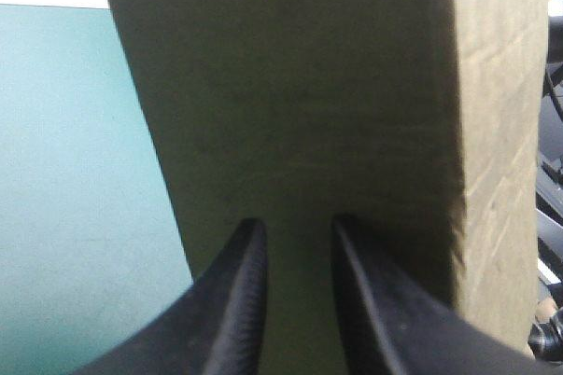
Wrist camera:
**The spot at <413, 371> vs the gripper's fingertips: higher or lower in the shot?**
lower

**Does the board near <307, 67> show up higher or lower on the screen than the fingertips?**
higher

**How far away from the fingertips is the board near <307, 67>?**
4.8 cm

